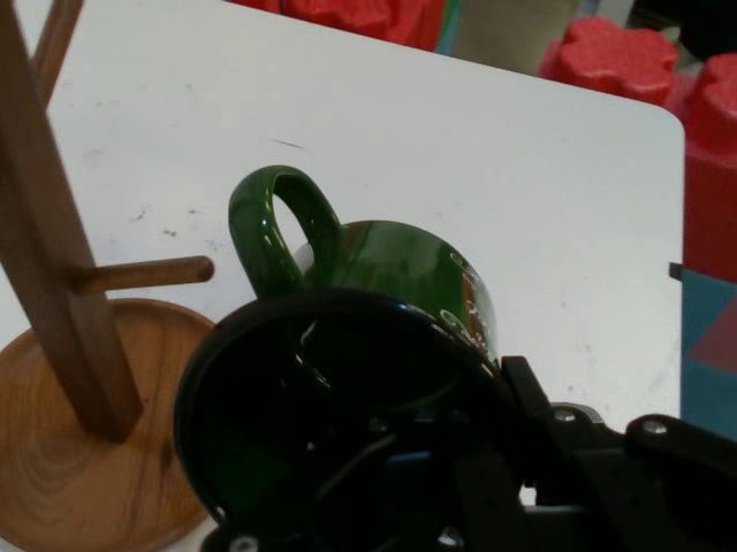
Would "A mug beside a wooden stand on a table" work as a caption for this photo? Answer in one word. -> Yes
Please verify whether the lens is less than 20 cm from the spot at pixel [633, 352]. -> No.
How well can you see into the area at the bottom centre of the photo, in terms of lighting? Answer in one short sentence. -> It is very dark there, so little detail can be made out.
How much distance separates the camera from the mug tree located at [45, 240] in cm? Just the number. -> 23.8
Hey, which is nearer the camera, the spot at pixel [532, 408] or the spot at pixel [265, 151]? -> spot at pixel [532, 408]
I want to know how far the spot at pixel [593, 121] is from the camera. Measure in cm. Just the number. -> 58.8
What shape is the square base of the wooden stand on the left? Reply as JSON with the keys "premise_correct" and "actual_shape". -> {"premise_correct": false, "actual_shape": "round"}
